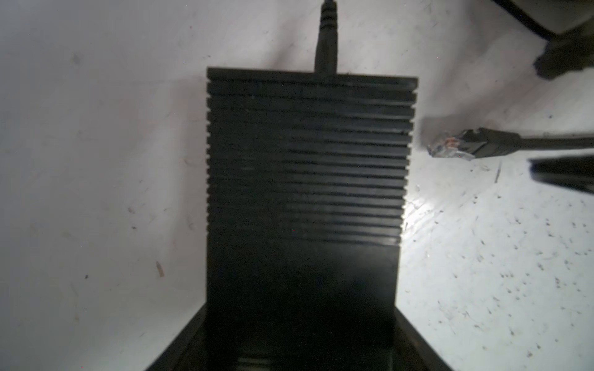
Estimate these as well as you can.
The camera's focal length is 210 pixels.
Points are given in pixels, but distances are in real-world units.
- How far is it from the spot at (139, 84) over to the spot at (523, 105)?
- 0.20 m
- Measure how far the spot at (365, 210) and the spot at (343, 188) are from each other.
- 0.01 m
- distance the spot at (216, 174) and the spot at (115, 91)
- 0.08 m
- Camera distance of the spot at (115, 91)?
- 0.10 m
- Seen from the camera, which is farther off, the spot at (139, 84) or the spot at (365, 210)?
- the spot at (139, 84)
